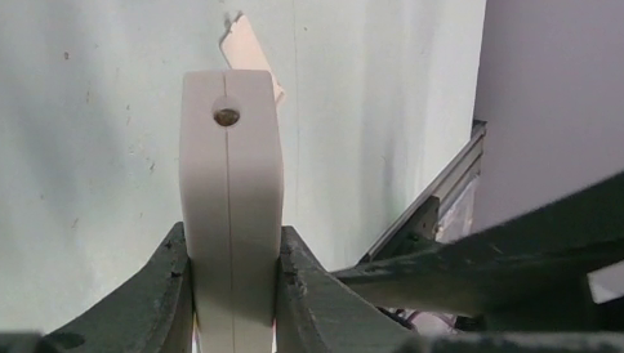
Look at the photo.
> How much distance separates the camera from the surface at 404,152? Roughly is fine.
54 centimetres
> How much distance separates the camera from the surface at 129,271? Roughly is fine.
24 centimetres
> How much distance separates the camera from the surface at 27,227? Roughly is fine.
19 centimetres
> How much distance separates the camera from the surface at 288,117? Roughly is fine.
34 centimetres
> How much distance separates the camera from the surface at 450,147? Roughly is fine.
68 centimetres
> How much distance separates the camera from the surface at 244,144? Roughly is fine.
11 centimetres
